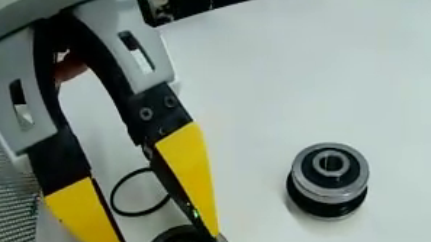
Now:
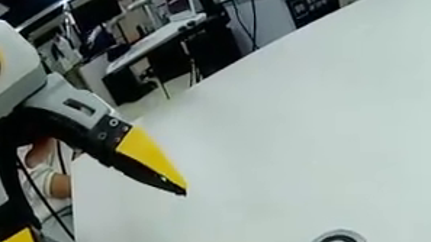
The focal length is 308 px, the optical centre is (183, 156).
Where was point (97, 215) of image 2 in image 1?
[82, 106]
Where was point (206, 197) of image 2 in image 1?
[199, 101]
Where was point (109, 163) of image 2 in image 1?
moved
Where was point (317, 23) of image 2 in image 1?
out of view
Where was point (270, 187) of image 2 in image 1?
[268, 101]
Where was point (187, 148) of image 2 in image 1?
[190, 59]
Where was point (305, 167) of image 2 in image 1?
[308, 91]
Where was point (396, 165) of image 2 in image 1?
[404, 111]
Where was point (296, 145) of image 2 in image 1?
[303, 72]
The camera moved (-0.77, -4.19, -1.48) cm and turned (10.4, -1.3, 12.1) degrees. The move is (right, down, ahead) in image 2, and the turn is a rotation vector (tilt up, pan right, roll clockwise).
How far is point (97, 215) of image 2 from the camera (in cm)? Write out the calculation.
Same point in image 1: (82, 106)
Lens distortion: too large to triangulate
Depth ≈ 35.7 cm
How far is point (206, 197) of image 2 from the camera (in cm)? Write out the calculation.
Same point in image 1: (199, 101)
Lens distortion: small
With the camera's turn undone = (199, 101) rotated by (-10.4, 1.3, -12.1) degrees = (200, 154)
Disparity in y = 154 - 197 = -43 px
Pixels from centre = 154 - 156 = -2 px
Depth = (focal length * move down - pixels from centre * move ahead) / disparity = (308 * (-4.19) - (-2) * (-1.48)) / (-43) = (-1290.52 - 2.96) / (-43) = -1293.48 / (-43) = 30.1 cm
